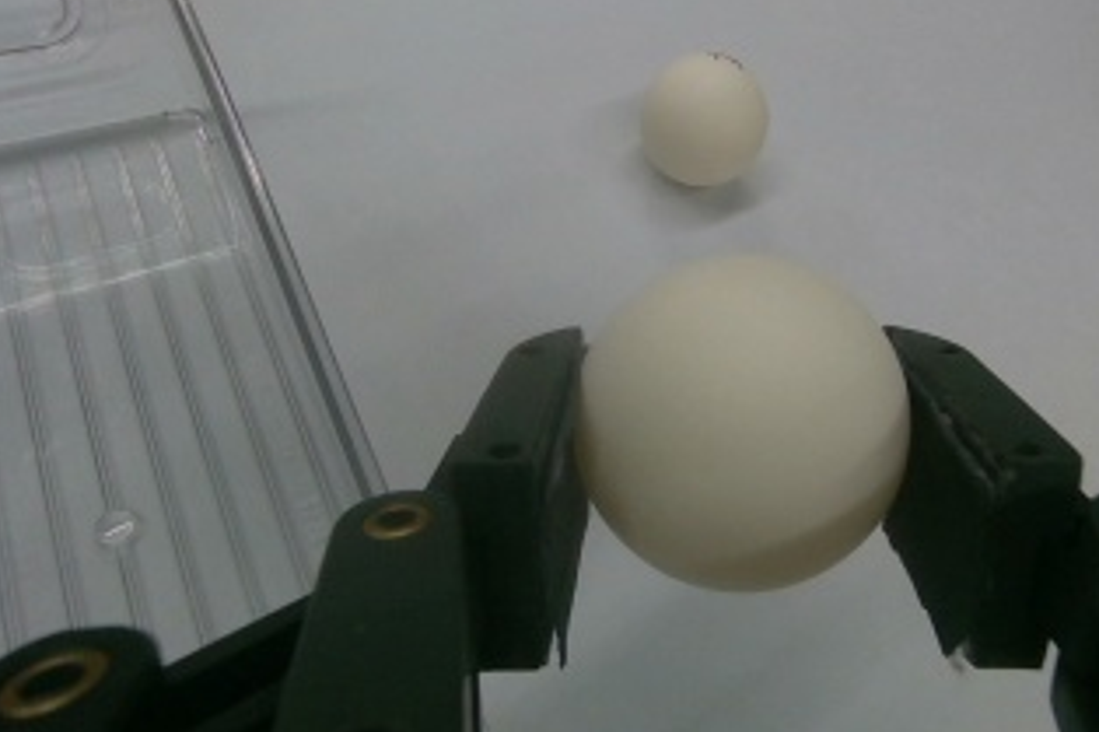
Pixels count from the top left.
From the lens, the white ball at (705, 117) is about 217 mm away.
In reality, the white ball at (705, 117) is 37 mm wide.
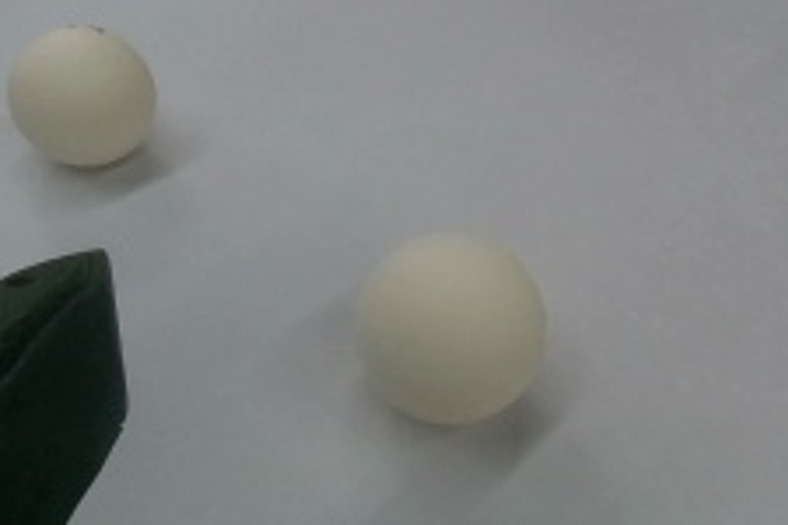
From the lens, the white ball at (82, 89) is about 202 mm away.
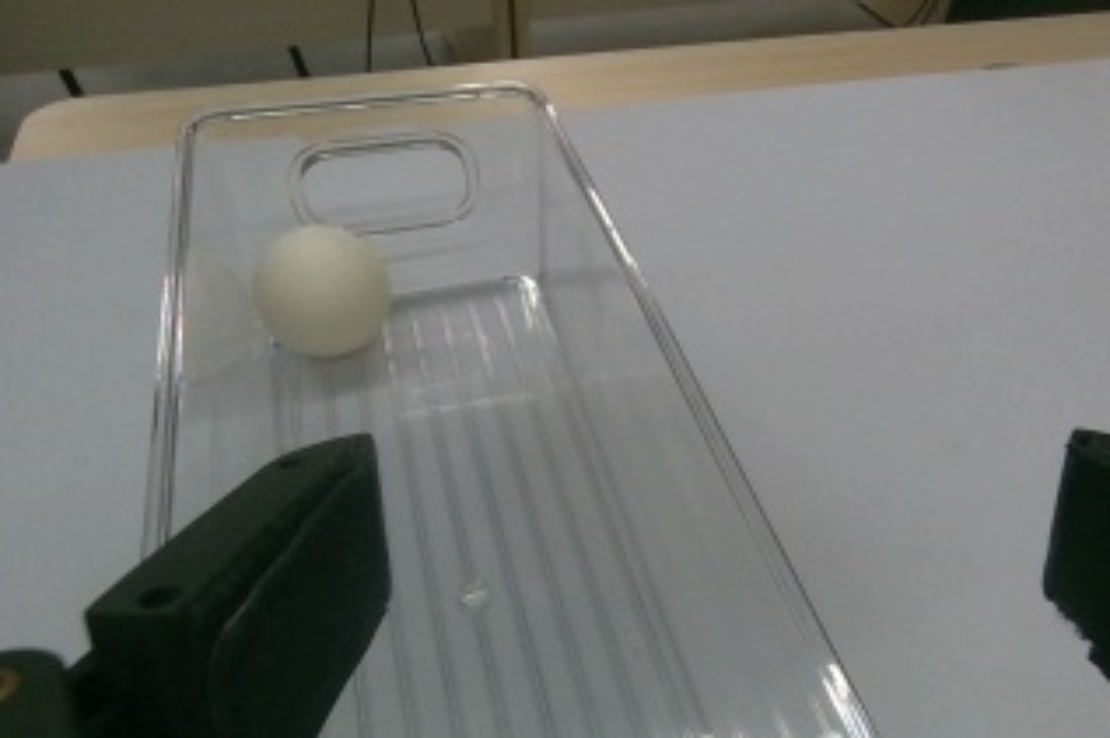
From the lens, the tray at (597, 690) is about 184 mm away.
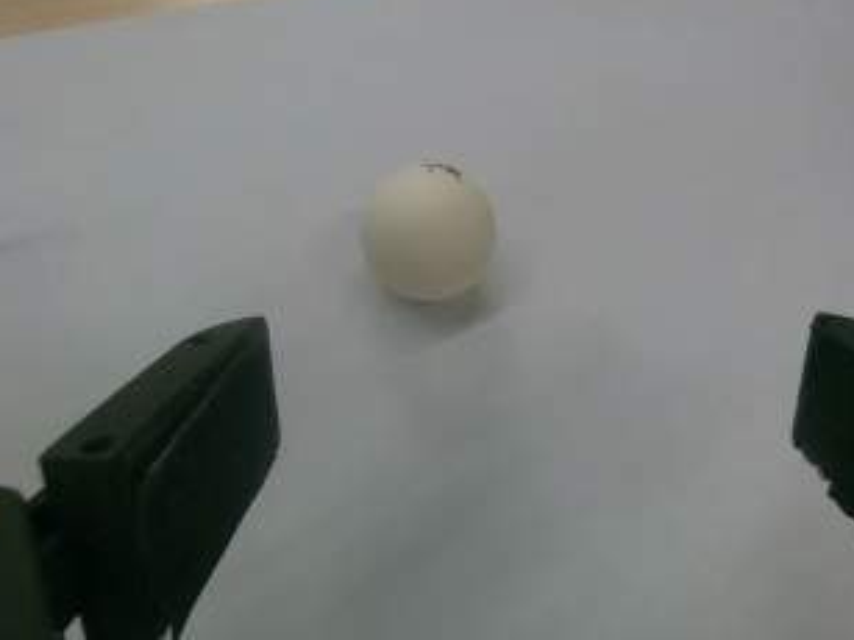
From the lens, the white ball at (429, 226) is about 160 mm away.
